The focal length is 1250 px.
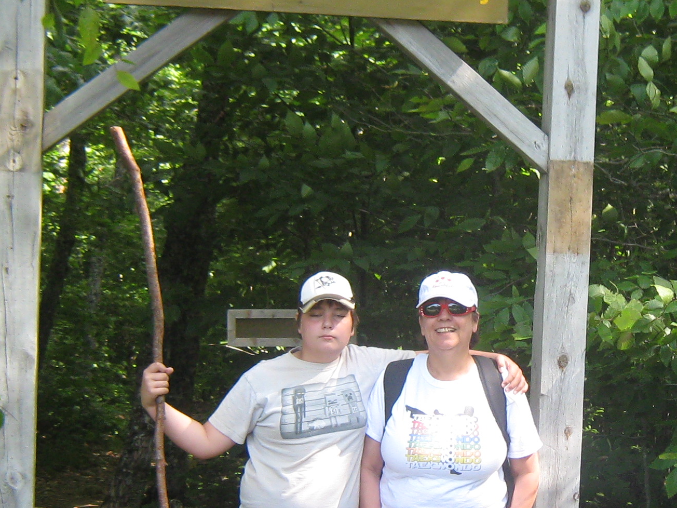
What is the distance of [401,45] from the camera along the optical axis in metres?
4.47

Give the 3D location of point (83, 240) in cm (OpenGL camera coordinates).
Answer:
(-240, 12, -1211)

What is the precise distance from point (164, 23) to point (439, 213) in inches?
132

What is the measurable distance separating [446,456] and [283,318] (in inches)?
35.9

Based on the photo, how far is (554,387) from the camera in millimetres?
4442

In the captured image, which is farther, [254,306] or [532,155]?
[254,306]

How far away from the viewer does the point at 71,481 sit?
1045cm

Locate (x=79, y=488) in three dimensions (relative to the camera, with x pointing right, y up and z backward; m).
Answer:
(-2.09, -1.90, -10.24)

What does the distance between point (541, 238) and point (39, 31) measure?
1868 millimetres

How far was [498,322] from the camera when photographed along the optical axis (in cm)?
493

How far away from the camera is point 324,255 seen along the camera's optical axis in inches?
234

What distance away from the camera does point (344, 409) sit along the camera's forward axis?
4010mm

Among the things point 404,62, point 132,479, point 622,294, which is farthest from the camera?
point 132,479

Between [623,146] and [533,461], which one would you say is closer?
[533,461]

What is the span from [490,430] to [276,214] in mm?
2705

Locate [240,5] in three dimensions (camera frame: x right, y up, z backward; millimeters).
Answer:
(-328, 836, -4326)

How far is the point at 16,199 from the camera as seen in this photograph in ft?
14.1

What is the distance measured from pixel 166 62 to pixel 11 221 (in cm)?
75

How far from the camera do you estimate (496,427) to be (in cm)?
397

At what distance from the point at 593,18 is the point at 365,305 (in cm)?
237

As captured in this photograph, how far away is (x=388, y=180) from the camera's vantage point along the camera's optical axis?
19.8ft

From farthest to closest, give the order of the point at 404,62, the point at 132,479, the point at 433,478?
the point at 132,479, the point at 404,62, the point at 433,478
